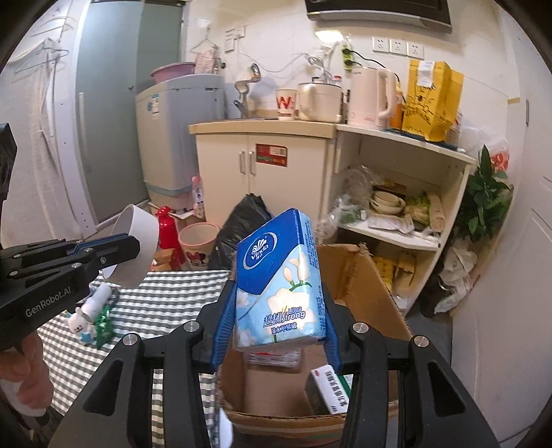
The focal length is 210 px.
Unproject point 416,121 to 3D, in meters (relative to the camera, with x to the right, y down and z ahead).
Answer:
(0.507, -0.397, 0.569)

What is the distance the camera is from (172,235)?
1.126m

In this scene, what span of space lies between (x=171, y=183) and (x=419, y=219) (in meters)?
1.233

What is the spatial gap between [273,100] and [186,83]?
511 mm

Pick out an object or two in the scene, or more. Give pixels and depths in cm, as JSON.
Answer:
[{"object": "blue Vinda tissue pack", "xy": [279, 279], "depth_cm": 10.0}, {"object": "cardboard box", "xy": [366, 286], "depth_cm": 33.9}, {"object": "green-and-white carton", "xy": [331, 389], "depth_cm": 19.9}]

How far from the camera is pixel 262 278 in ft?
0.349

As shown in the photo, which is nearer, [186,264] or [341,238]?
[341,238]

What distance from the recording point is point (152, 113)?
2.939ft

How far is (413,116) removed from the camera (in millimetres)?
582

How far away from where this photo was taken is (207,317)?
8.5 centimetres

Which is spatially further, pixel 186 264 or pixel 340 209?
pixel 186 264

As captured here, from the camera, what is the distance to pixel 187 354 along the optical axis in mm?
62

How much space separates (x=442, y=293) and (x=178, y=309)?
43.07 inches

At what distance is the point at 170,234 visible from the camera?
3.668 ft

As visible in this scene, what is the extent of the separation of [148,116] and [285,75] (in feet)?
2.667

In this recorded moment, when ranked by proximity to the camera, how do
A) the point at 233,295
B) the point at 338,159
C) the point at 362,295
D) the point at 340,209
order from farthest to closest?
the point at 340,209
the point at 338,159
the point at 362,295
the point at 233,295

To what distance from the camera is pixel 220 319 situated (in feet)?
0.279

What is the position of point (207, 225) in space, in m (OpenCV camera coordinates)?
(-0.393, -0.033, 1.188)
